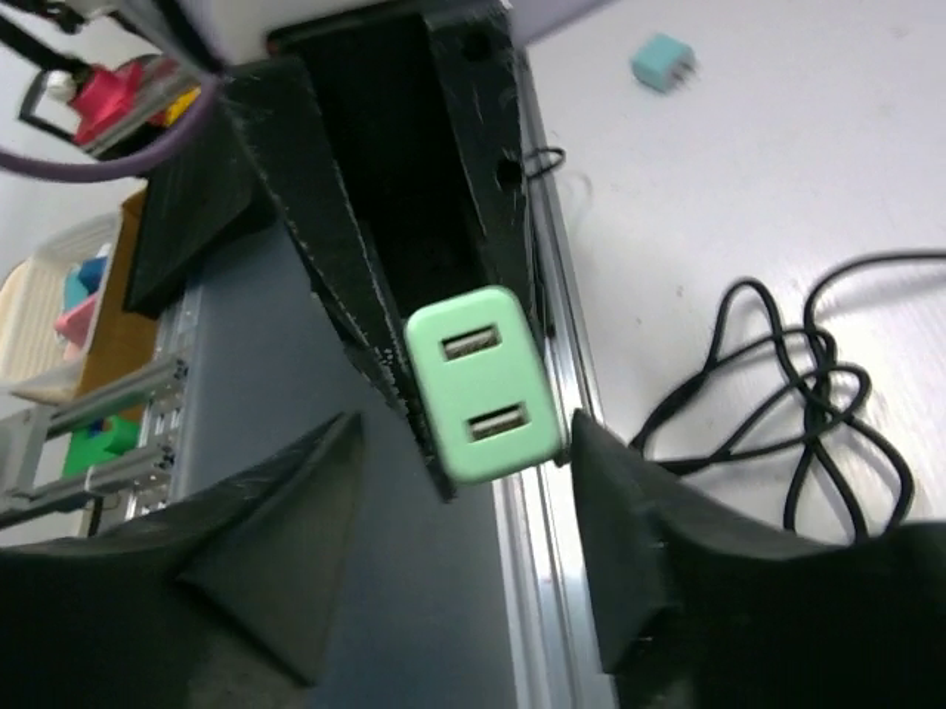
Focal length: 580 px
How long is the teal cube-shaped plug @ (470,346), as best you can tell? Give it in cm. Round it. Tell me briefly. Around 4 cm, longest side.
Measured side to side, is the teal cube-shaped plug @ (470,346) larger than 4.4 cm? No
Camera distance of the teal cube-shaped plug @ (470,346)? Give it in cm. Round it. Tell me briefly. Approximately 12 cm.
